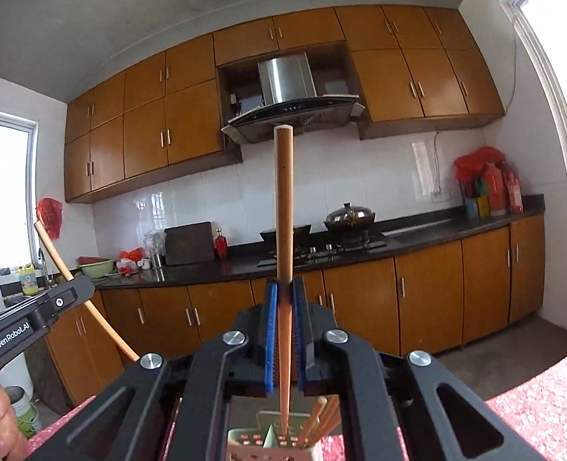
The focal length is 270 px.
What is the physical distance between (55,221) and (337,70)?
2.631 metres

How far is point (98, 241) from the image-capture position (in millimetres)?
2241

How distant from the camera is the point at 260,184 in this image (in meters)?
1.984

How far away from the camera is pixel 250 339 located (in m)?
0.080

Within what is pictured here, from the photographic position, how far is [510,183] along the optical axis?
127.8 centimetres

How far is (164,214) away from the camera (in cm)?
211.2

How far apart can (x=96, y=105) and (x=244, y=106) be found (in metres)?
1.362

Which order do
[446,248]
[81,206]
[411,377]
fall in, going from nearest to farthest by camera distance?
[411,377] → [446,248] → [81,206]

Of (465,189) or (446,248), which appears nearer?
(446,248)

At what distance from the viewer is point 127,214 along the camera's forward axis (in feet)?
7.131

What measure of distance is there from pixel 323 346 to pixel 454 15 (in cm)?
257.4

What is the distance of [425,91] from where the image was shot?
1421mm

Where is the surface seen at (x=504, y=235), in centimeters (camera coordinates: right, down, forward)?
(132.6, 4.9, 120.7)

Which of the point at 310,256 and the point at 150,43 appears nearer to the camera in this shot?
the point at 310,256

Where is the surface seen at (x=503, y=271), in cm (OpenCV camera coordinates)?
(134.5, 27.4, 121.9)

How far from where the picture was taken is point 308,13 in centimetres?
147.4

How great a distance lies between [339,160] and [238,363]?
76.93 inches

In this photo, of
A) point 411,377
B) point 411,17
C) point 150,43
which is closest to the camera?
point 411,377

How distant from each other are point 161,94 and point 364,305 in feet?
6.395

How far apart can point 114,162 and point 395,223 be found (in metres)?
2.194

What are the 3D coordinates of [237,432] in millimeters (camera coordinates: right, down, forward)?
(-66, 287, 298)

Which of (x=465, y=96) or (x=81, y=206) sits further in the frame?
(x=81, y=206)

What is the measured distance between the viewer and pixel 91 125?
5.771 ft
